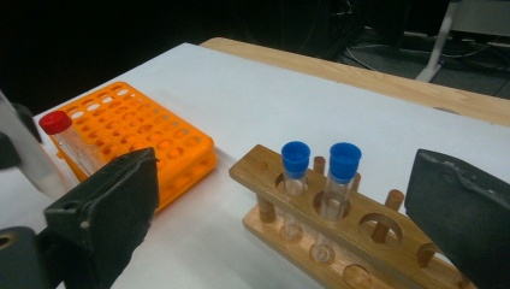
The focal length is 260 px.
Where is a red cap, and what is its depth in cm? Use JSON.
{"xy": [55, 122], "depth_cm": 20.9}
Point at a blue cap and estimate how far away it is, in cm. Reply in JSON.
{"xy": [295, 149], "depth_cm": 15.1}
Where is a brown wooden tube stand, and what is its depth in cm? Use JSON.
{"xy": [385, 249], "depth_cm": 13.8}
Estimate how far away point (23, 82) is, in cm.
86.5
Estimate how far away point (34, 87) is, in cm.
89.2
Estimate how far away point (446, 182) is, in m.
0.070
